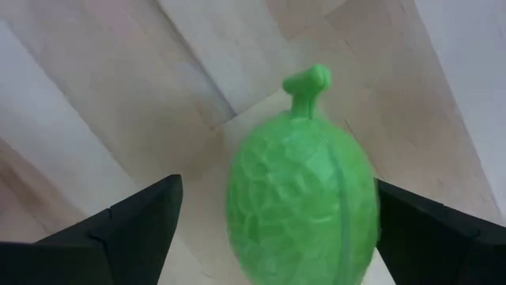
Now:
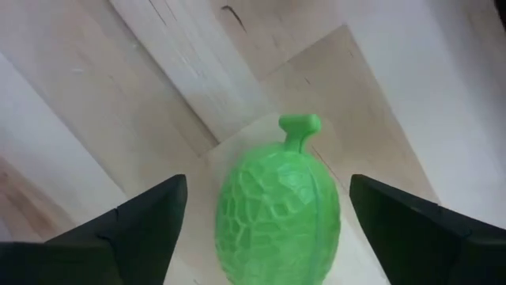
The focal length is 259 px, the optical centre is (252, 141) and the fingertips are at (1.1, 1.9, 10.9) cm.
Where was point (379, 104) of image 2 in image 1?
[432, 72]
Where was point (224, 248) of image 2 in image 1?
[234, 242]
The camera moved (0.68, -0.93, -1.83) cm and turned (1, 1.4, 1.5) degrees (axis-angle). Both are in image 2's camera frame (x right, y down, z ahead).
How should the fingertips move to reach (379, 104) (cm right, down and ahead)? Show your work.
Match in image 1: (432, 72)
Lens distortion: small
With the camera's turn undone = (432, 72) rotated by (-1, -1.4, -1.5) degrees = (420, 73)
Disparity in x = 420 - 379 = 41 px
Pixels from centre = 420 - 252 = 168 px
Depth = (focal length * move right - pixels from centre * move ahead) / disparity = (259 * 0.68 - 168 * (-1.83)) / 41 = (176.12 - (-307.44)) / 41 = 483.56 / 41 = 11.8 cm
Right of the camera = (x - centre x) * depth / focal length = (379 - 252) * 11.8 / 259 = 5.8 cm
Down from the camera = (y - centre y) * depth / focal length = (104 - 141) * 11.8 / 259 = -1.7 cm
From the fingertips = (right, down, depth) - fingertips = (5.8, -1.7, 11.8) - (1.1, 1.9, 10.9) = (4.7, -3.6, 0.9) cm
Between the fingers? no
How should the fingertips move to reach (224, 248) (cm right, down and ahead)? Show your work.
Match in image 1: (234, 242)
Lens distortion: small
With the camera's turn undone = (234, 242) rotated by (-1, -1.4, -1.5) degrees = (230, 248)
Disparity in x = 230 - 224 = 6 px, too small to triangulate
Estimated depth ≈ 9.1 cm
Right of the camera = (x - centre x) * depth / focal length = (224 - 252) * 9.1 / 259 = -1.0 cm
Down from the camera = (y - centre y) * depth / focal length = (248 - 141) * 9.1 / 259 = 3.8 cm
From the fingertips = (right, down, depth) - fingertips = (-1.0, 3.8, 9.1) - (1.1, 1.9, 10.9) = (-2.1, 1.9, -1.8) cm
Between the fingers? maybe
